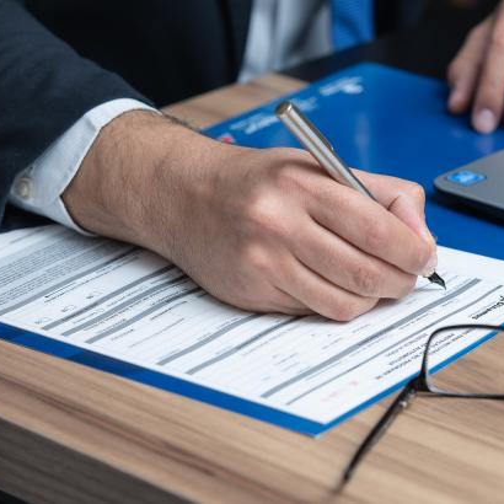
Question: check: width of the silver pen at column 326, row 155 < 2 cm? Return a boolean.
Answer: True

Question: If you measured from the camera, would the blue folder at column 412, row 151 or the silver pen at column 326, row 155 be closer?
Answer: The silver pen

